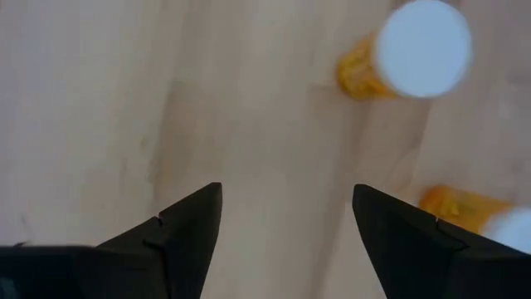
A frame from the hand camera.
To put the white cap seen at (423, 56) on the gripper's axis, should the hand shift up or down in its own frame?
up
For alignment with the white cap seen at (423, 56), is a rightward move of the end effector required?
yes
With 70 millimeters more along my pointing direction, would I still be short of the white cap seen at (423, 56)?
no
